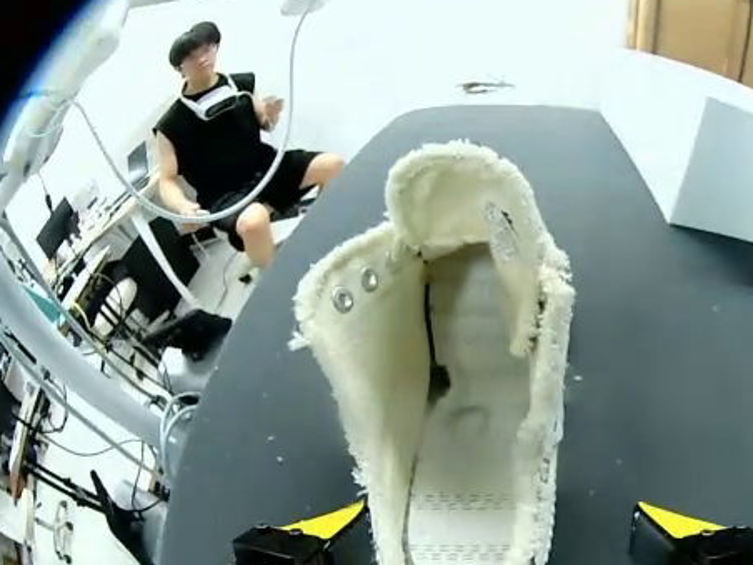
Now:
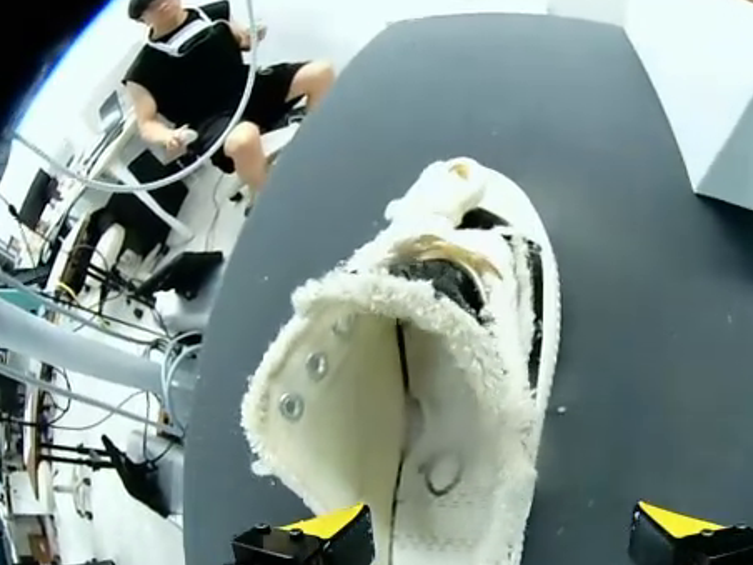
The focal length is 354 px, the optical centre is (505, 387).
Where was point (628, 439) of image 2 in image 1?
[644, 403]
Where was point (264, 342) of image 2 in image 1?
[292, 334]
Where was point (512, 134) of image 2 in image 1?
hidden
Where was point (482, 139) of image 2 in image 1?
hidden
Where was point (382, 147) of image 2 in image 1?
hidden
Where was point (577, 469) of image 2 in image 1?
[600, 430]
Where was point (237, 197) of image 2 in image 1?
[246, 278]
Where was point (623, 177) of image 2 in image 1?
[610, 216]
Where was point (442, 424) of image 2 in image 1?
[467, 388]
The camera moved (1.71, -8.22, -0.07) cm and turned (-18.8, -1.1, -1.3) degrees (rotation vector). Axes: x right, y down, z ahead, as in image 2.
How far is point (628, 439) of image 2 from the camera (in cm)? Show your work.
Match in image 1: (644, 403)
Lens distortion: too large to triangulate
Estimated depth ~ 19.0 cm
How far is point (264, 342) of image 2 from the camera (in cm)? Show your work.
Match in image 1: (292, 334)
Lens distortion: too large to triangulate
Estimated depth ~ 20.3 cm
